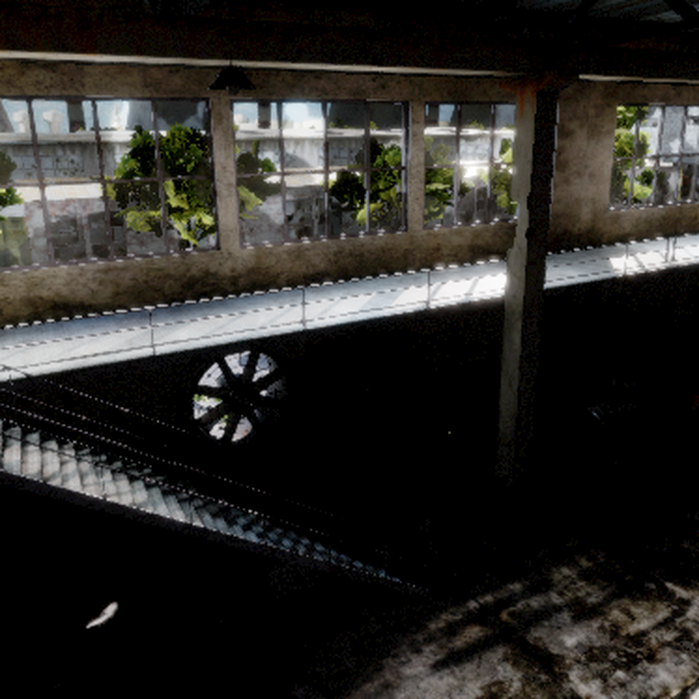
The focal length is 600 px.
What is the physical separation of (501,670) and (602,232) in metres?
11.1

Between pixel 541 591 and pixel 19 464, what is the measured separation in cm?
773

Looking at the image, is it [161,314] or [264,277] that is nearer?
[161,314]

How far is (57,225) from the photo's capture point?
4793cm

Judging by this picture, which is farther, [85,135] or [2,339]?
[85,135]

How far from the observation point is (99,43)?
6273mm

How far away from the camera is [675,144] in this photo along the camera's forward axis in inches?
2649

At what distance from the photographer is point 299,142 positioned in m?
55.8

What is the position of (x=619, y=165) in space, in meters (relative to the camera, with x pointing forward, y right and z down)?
(37.55, 16.97, -11.81)

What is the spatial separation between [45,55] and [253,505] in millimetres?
6257

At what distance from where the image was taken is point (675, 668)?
8.38 metres

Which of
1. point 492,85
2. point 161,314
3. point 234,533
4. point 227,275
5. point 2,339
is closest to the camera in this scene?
point 234,533

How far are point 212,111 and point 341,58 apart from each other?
3.23 meters

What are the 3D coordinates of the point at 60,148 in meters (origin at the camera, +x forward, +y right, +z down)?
(46.39, -23.34, -16.35)

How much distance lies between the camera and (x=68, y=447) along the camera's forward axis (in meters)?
7.17

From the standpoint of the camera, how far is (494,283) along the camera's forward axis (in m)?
11.9

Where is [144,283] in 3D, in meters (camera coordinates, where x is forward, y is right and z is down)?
(10.24, -3.58, -1.20)

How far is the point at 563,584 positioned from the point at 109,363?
770 cm

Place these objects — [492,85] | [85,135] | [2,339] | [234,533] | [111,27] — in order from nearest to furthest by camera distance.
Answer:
[111,27]
[234,533]
[2,339]
[492,85]
[85,135]

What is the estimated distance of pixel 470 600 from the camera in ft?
31.3

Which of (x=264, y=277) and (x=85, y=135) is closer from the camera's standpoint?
(x=264, y=277)

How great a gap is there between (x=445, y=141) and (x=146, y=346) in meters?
61.4

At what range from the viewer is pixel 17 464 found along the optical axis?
20.0 feet
